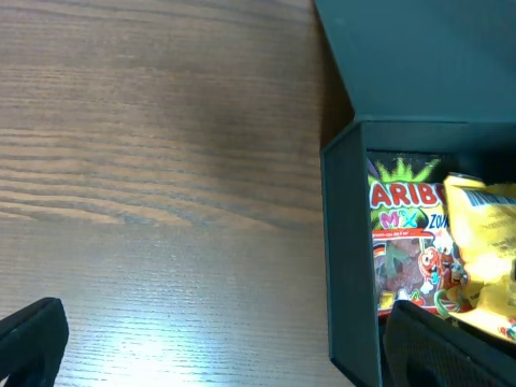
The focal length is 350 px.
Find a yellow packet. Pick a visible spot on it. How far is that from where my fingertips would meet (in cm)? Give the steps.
Where the fingertips would meet: pixel (219, 317), depth ≈ 9.5 cm
Yellow packet: pixel (501, 230), depth ≈ 26.5 cm
Ahead = object depth − fingertip depth = 26.5 − 9.5 = 17.0 cm
Right of the fingertips ≈ 21.4 cm
Down from the fingertips ≈ -0.6 cm
Total distance = √(ahead² + right² + down²) = √(17.0² + 21.4² + (-0.6)²) = 27.3 cm
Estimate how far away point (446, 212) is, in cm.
29.1
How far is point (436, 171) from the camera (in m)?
0.305
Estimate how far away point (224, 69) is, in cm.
32.4
